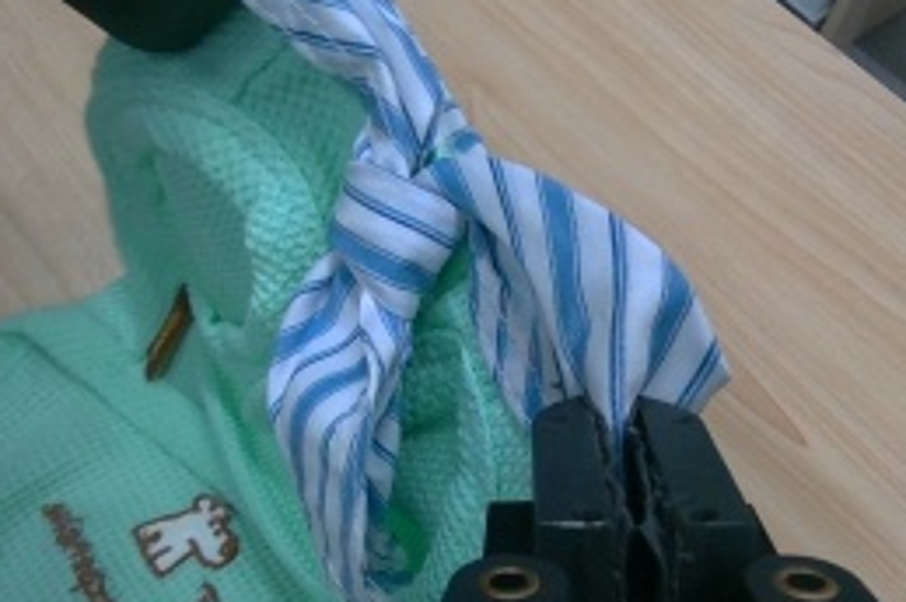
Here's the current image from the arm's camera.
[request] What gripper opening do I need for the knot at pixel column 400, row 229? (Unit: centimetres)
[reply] 1.6
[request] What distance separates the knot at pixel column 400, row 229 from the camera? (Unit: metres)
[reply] 0.101
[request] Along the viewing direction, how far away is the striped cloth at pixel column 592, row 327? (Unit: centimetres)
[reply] 9.5
